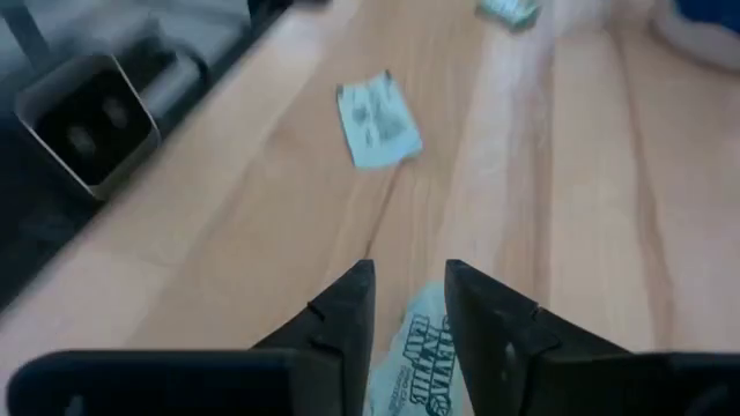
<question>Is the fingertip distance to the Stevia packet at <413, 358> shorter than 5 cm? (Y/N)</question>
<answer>Y</answer>
